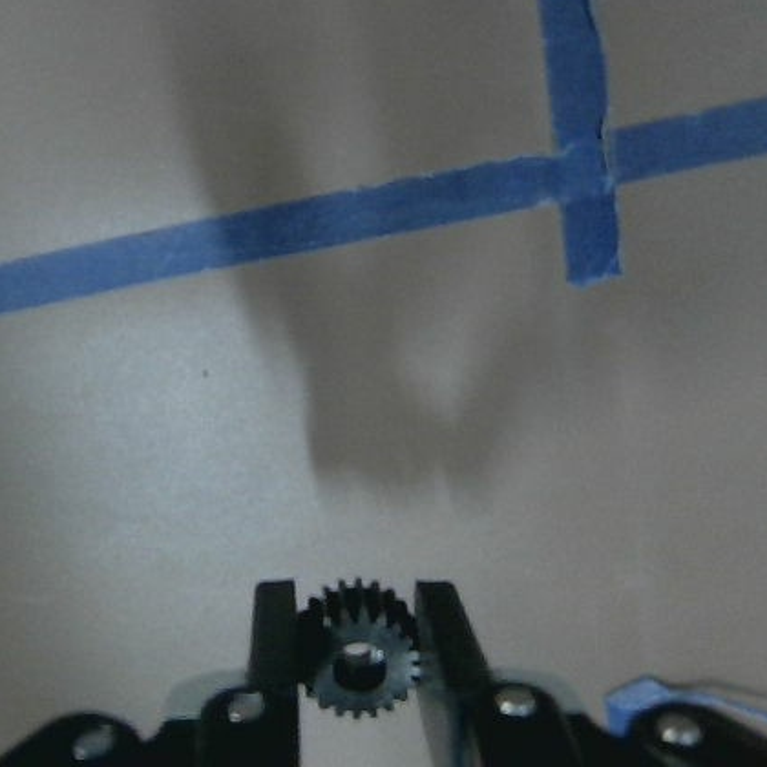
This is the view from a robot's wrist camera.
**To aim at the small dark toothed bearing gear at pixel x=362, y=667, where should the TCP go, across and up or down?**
0.1 centimeters to the right, 0.2 centimeters down.

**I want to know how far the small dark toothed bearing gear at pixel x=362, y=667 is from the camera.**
15.2 centimeters.

